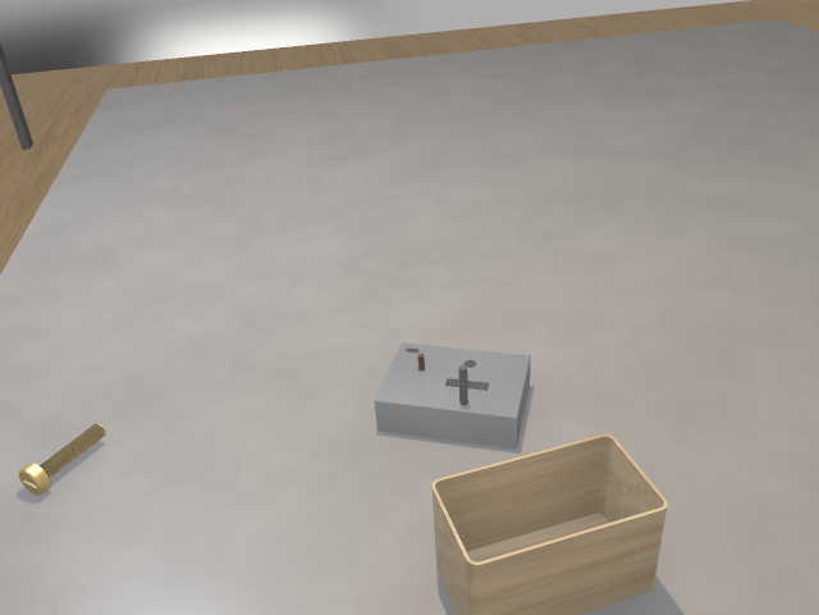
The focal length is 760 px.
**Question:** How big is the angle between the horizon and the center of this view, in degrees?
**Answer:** 31°

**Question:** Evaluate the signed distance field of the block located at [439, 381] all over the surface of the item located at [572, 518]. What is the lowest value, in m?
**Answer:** 0.061 metres

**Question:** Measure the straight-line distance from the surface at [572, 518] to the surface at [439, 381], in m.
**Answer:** 0.120 metres

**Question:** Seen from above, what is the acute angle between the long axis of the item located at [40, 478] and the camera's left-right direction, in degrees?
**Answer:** 61°

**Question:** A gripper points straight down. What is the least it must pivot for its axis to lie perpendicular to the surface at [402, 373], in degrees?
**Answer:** 0°

